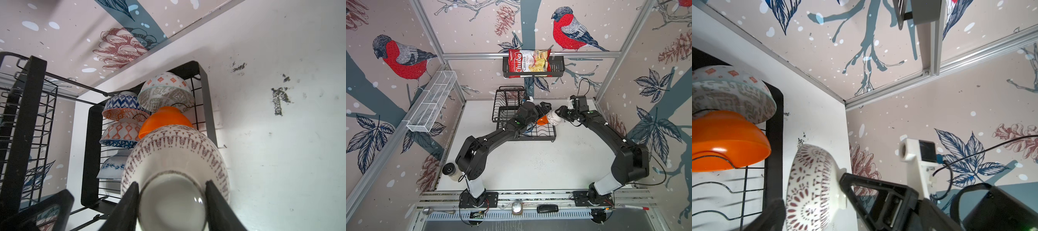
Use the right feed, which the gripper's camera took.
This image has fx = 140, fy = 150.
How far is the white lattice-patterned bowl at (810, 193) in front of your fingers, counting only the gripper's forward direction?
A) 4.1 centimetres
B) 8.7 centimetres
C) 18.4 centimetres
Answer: A) 4.1 centimetres
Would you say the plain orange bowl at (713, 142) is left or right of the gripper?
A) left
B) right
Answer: A) left
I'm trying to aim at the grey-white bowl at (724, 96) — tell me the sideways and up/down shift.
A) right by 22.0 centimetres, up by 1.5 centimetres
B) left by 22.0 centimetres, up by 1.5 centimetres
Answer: B) left by 22.0 centimetres, up by 1.5 centimetres
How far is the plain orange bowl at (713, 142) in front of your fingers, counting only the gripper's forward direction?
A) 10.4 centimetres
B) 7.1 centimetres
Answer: B) 7.1 centimetres
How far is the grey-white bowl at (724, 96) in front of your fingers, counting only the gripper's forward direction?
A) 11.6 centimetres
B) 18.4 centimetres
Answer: B) 18.4 centimetres
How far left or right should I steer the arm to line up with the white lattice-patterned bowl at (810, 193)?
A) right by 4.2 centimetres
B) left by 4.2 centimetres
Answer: B) left by 4.2 centimetres
